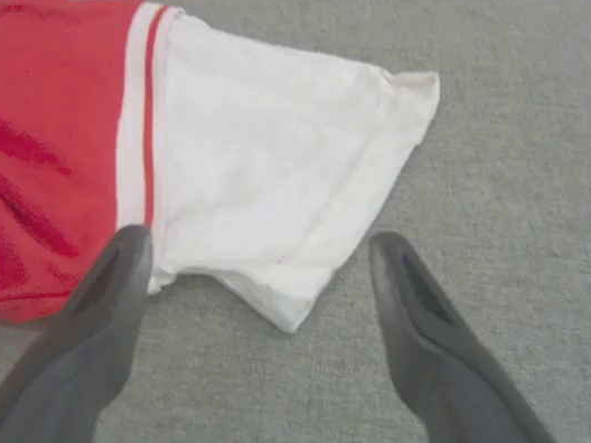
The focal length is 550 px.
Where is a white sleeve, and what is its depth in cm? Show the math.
Position in the image: (291, 128)
Opposite edges: (154, 154), (380, 207)
Apparent size = sqrt((380 - 154)^2 + (207 - 154)^2) = 232 px
Real size: about 8.3 cm
Distance from the camera = focal length * real size / apparent size = 550 * 8.3 / 232 = 19.7 cm
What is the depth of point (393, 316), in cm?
8.9
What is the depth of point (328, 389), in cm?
16.0
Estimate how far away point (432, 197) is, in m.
0.20
